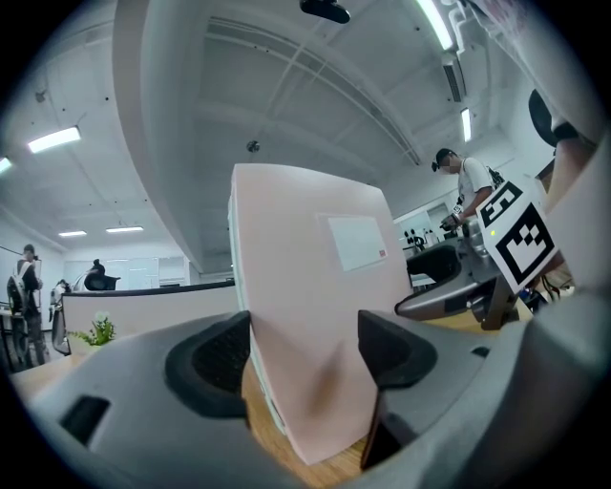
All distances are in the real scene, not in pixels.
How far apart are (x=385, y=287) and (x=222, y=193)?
3838 millimetres

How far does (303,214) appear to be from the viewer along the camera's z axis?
0.382ft

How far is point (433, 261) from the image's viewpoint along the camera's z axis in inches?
7.08

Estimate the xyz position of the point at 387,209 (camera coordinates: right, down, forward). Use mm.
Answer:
(102, -40, 165)

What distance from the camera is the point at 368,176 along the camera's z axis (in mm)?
3976

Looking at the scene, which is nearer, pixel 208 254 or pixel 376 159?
pixel 376 159

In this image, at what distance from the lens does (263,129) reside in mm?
2077

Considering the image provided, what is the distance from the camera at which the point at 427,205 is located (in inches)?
144.61

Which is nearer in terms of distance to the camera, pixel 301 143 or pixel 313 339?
pixel 313 339

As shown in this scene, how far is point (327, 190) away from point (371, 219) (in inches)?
2.25

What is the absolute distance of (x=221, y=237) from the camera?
4.36 meters

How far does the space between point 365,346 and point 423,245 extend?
2.76 m

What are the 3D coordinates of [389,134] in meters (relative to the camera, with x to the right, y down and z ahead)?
(1.812, -2.306, 2.413)

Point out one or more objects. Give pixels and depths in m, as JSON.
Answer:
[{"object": "pink box", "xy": [305, 258], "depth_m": 0.108}]

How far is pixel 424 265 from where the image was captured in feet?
0.64

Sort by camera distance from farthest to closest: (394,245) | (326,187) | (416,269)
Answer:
1. (416,269)
2. (394,245)
3. (326,187)

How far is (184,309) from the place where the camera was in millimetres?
412

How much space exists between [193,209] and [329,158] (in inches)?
134.10
